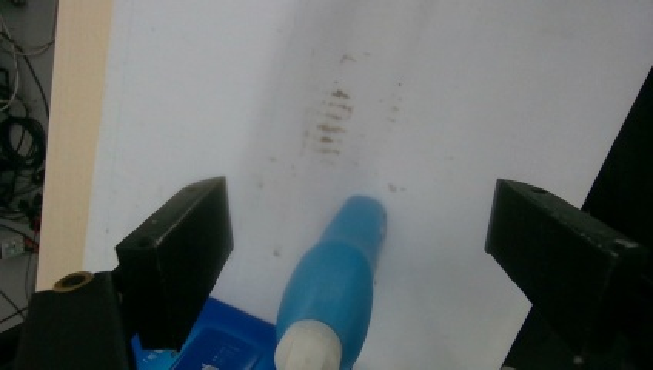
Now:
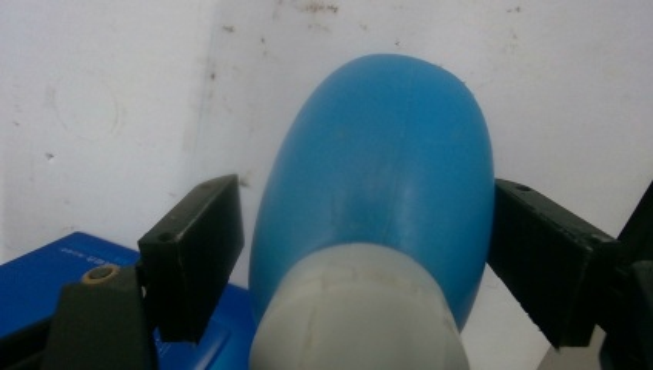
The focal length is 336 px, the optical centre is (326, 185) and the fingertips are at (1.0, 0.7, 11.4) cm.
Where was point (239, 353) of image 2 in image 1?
[267, 366]
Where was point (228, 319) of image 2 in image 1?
[260, 344]
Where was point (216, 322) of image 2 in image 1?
[251, 345]
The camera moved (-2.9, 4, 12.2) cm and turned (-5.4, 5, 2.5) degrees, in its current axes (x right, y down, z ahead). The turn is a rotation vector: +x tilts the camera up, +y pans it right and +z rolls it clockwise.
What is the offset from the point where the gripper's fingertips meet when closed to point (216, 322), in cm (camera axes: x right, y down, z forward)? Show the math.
Same point in image 1: (251, 345)
Lens distortion: small, but the parallax is too slight for a reliable depth
Depth by eye ≈ 22.7 cm
Right of the camera ≈ -7.5 cm
Down from the camera ≈ 9.4 cm
From the fingertips = (right, down, depth) − fingertips = (-7.5, 9.4, 22.7) − (1.0, 0.7, 11.4) = (-8.5, 8.7, 11.3) cm
Between the fingers? no
